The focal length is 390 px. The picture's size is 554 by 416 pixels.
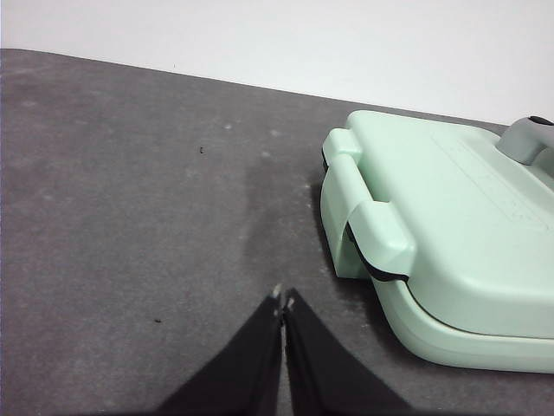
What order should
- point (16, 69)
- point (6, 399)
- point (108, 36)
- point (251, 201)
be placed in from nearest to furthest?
point (6, 399), point (251, 201), point (16, 69), point (108, 36)

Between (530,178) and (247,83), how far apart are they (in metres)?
0.498

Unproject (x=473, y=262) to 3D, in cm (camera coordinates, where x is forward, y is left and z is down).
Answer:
(21.5, -10.3, 2.9)

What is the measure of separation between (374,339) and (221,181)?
219mm

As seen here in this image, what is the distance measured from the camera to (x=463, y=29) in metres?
0.669

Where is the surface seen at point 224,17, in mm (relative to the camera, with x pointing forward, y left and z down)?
(631, 94, -305)

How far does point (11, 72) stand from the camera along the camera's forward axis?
1.798 ft

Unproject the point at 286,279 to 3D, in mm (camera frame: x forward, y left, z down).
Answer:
(302, -3, 55)

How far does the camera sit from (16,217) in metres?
0.305

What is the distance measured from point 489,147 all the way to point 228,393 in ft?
1.197

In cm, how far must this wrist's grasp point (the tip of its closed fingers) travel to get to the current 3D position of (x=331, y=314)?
16.7

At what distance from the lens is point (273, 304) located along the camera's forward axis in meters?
0.108

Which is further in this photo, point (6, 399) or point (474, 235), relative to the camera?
point (474, 235)

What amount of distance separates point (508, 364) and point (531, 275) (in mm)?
66

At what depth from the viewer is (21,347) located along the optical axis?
0.719ft

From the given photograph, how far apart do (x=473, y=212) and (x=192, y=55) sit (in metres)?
0.553

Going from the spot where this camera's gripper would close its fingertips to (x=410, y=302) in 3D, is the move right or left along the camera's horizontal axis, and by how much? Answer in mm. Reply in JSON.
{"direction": "right", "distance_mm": 72}

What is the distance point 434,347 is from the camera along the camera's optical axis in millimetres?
228

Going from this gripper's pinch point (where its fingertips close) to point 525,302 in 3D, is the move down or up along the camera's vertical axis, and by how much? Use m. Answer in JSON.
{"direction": "down", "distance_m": 0.020}

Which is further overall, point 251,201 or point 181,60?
point 181,60

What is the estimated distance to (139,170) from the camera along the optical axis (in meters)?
0.393

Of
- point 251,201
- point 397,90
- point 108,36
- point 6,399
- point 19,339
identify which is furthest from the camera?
point 397,90

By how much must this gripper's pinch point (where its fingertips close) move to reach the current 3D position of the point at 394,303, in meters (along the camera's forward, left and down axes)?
(0.118, -0.067, 0.029)

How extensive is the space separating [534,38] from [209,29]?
0.559 m

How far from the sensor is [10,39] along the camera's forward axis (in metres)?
0.622

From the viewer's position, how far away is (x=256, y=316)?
10.1 cm

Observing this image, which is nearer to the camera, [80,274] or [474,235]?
[474,235]
